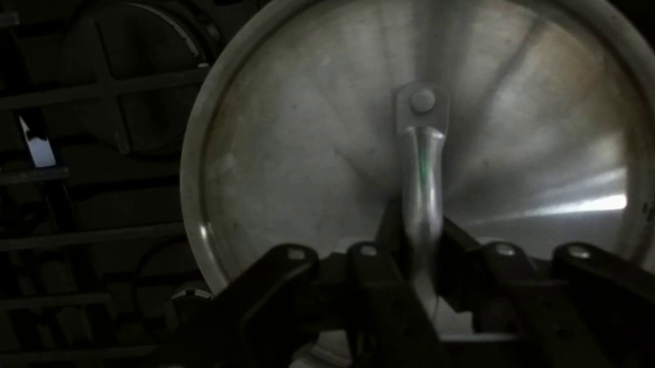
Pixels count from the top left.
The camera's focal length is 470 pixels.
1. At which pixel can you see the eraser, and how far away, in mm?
There isn't an eraser in this view.
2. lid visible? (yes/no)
Yes
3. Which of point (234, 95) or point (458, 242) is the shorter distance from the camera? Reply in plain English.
Of point (234, 95) and point (458, 242), the shallower in depth is point (458, 242).
